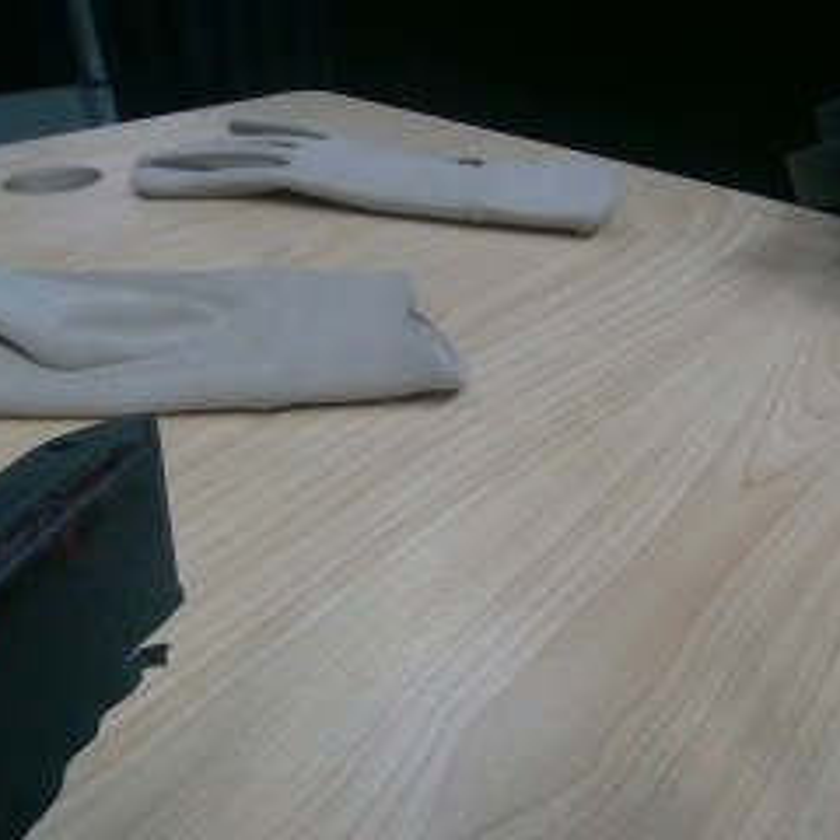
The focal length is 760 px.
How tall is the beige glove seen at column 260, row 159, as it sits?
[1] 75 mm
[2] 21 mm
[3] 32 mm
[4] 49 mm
2

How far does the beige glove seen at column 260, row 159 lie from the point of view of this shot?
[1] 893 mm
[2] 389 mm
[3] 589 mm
2

